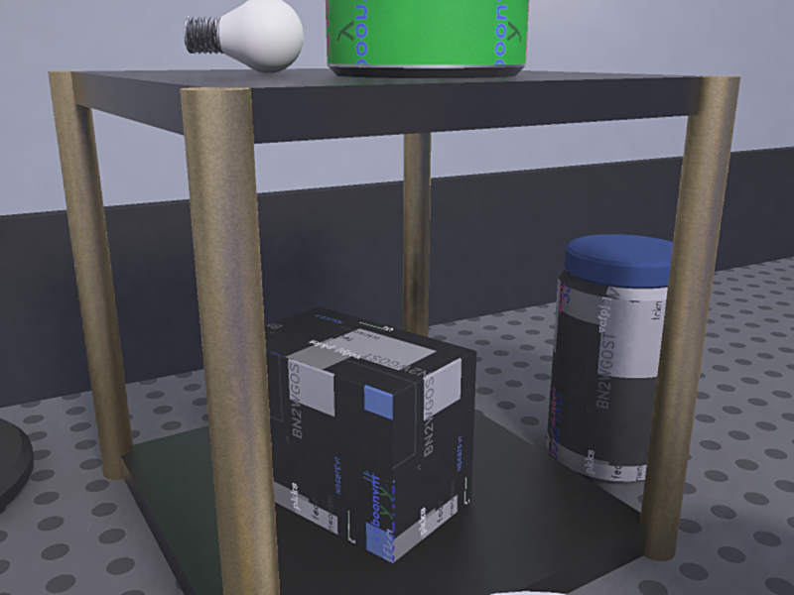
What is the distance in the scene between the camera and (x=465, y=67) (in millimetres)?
286

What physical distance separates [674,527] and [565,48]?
2891 mm

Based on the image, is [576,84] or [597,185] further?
[597,185]

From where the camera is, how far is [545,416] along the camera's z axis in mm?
537

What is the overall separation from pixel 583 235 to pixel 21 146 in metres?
3.116

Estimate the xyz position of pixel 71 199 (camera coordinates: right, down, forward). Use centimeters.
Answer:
(-17.5, -5.3, 40.3)

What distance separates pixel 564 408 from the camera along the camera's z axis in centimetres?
45.2

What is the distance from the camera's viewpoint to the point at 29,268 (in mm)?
681

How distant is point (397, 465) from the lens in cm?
34.3

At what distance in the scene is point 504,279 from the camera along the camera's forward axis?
37.33 inches

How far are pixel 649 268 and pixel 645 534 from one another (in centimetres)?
13.9

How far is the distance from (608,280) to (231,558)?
25.8 cm

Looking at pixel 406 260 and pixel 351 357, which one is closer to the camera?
pixel 351 357

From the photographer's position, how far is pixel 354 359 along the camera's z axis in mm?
368

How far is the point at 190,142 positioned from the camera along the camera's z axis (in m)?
0.205

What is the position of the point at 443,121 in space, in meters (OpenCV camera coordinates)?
(0.015, -0.059, 0.251)

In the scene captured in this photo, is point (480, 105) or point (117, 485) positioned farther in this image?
point (117, 485)

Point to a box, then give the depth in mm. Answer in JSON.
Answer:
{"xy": [369, 427], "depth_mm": 344}
